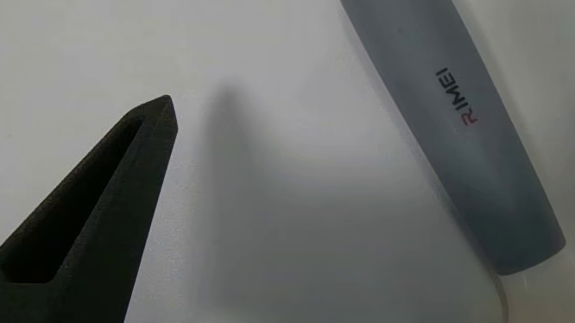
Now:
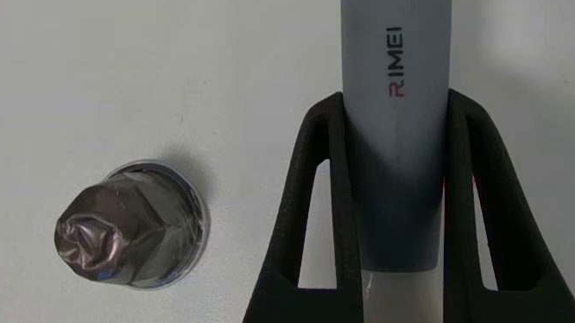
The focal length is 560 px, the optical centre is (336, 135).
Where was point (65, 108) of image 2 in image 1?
out of view
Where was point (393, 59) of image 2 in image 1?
moved
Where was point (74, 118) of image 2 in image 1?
out of view
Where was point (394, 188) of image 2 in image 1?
moved
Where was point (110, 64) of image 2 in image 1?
out of view
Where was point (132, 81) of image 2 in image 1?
out of view
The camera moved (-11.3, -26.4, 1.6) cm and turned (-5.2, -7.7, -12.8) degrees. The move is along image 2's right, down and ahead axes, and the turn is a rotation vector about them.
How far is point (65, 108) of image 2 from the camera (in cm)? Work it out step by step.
In image 1: out of view, so can't triangulate
Estimated depth ≈ 22.3 cm
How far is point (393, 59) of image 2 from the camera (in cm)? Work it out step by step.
In image 1: it moved, so can't triangulate
Estimated depth ≈ 14.5 cm
